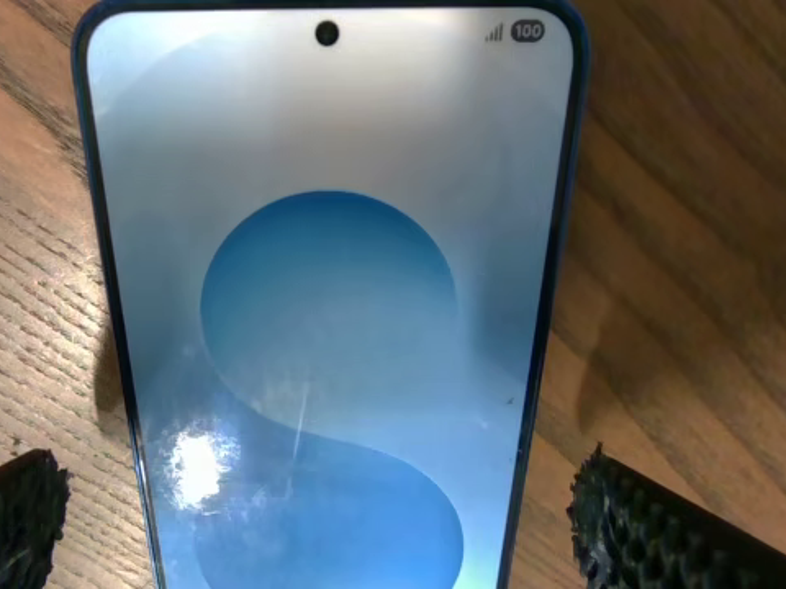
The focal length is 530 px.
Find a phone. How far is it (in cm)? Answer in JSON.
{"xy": [328, 141], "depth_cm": 8.1}
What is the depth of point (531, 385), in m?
0.097
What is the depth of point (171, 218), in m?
0.085
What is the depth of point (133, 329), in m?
0.092
